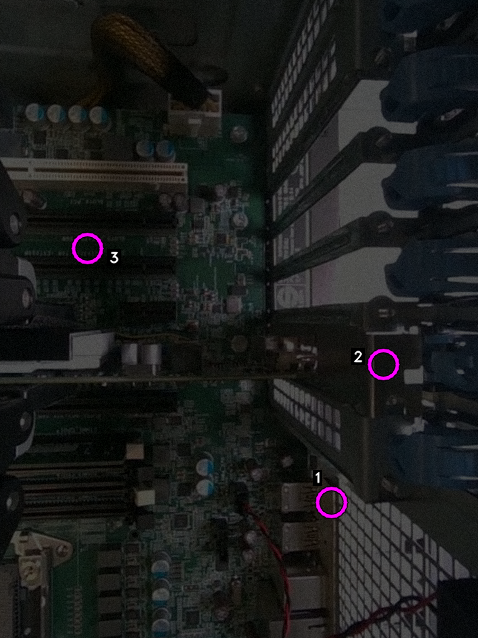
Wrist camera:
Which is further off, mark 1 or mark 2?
mark 1
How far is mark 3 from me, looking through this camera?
20.1 centimeters
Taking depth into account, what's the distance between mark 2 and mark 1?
10.3 centimeters
